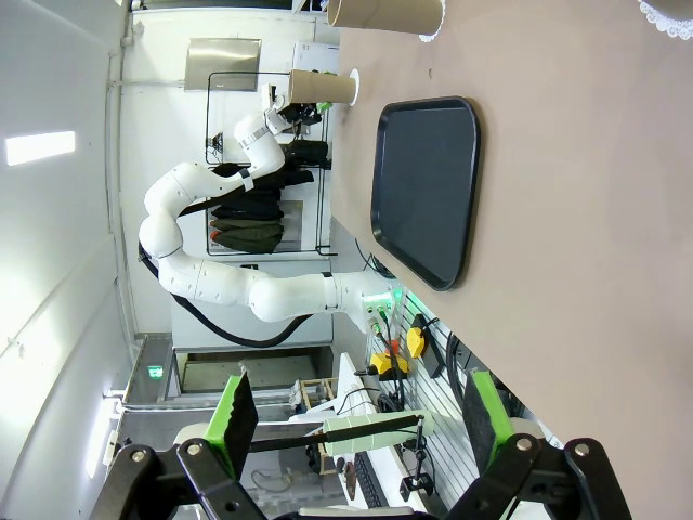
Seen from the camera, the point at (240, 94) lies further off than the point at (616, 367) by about 3.63 meters.
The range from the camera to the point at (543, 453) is 0.10 meters.
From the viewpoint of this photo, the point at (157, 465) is 0.09 meters away.
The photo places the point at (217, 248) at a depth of 4.26 meters.
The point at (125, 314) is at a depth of 3.96 meters.
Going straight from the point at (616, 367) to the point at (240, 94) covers 4.37 meters.
